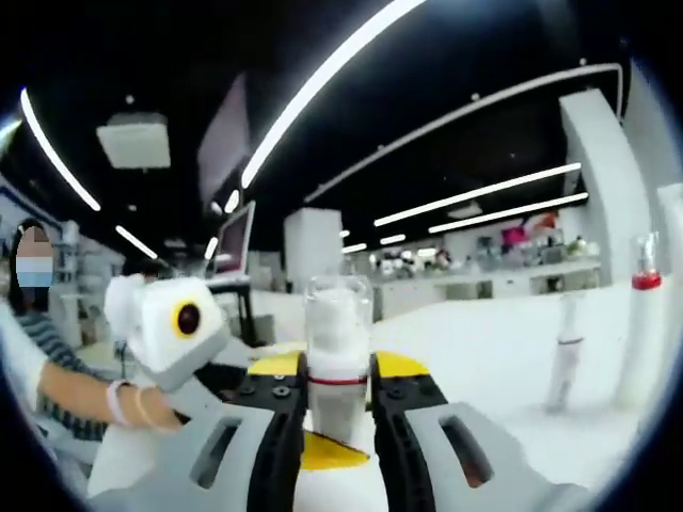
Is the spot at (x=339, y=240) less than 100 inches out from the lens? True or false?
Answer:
false
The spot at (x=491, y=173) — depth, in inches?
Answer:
approximately 133.4 inches
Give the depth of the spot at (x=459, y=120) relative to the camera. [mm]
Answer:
approximately 2285 millimeters
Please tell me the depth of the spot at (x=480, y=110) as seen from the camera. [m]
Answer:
approximately 2.008 meters
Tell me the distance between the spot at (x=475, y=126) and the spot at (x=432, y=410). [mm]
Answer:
approximately 3436 millimeters
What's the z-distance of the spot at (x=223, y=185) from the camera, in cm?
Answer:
approximately 72.8 centimeters
